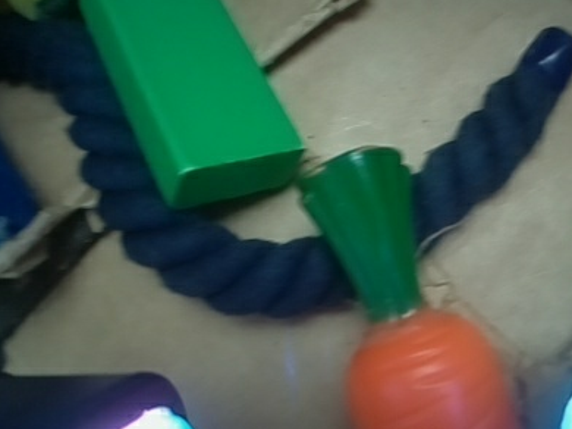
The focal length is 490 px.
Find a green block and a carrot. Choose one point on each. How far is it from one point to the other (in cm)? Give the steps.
Green block: pixel (219, 138), depth ≈ 9.5 cm
Carrot: pixel (430, 406), depth ≈ 8.1 cm
Gap across the image ≈ 6.2 cm
Depth gap = 9.5 - 8.1 = 1.4 cm
Straight-line distance = √(gap across the image² + depth gap²) = √(6.2² + 1.4²) = 6.4 cm
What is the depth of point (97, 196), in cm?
11.6
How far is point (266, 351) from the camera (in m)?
0.115
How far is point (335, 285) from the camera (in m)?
0.100
